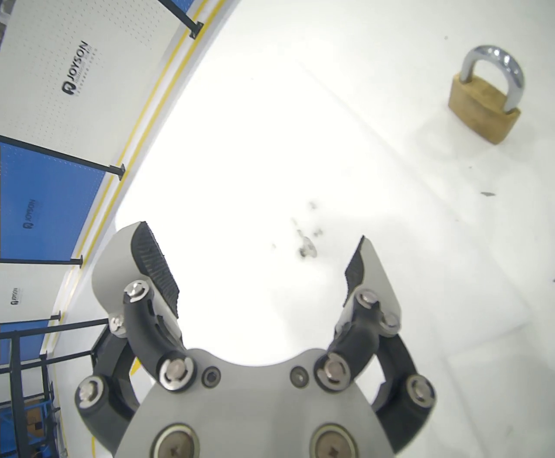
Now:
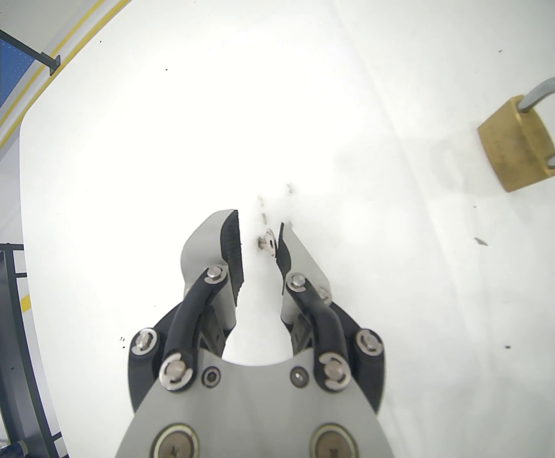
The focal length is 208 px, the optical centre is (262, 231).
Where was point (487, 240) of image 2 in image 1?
[494, 191]
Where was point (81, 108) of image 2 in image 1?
[156, 197]
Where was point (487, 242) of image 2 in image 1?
[494, 192]
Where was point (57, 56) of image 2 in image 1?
[121, 165]
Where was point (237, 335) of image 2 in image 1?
[303, 333]
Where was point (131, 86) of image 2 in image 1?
[186, 172]
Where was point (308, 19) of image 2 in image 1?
[291, 83]
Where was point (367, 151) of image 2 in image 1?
[363, 157]
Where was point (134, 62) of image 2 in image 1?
[184, 155]
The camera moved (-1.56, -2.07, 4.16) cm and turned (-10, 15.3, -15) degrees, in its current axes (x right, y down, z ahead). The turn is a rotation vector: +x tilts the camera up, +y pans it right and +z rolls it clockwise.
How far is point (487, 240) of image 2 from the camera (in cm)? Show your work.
In image 1: (494, 191)
Lens distortion: too large to triangulate
Estimated depth ≈ 11.4 cm
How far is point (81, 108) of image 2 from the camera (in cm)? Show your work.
In image 1: (156, 197)
Lens distortion: too large to triangulate
Estimated depth ≈ 25.5 cm
